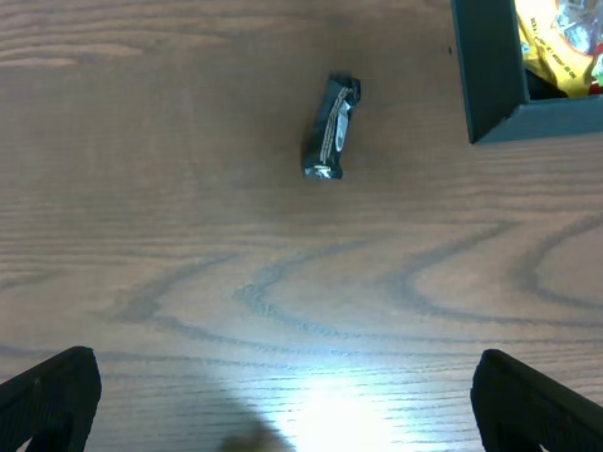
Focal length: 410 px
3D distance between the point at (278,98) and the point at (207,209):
11 centimetres.
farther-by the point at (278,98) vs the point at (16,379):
26 centimetres.
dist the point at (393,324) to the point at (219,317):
13 centimetres.
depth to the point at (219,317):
32 centimetres.
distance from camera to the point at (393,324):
31 centimetres.
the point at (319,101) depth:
33 centimetres.
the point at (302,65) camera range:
34 centimetres.
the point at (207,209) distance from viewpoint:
33 centimetres.
